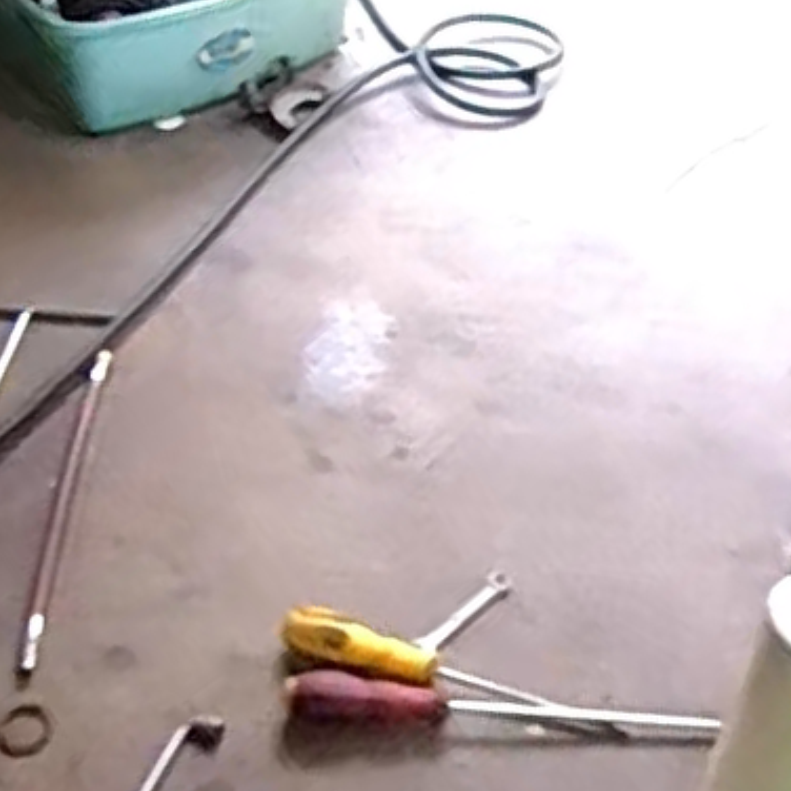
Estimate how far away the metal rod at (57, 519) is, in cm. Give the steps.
Edge pixels: (100, 351), (18, 686)
Real size ≈ 28.4 cm
Apparent size = √((100 − 18)² + (686 − 351)²) = 345 px
Focal length ≈ 1230 px
Distance = focal length × real size ÷ apparent size = 1230 × 28.4 ÷ 345 = 101.3 cm
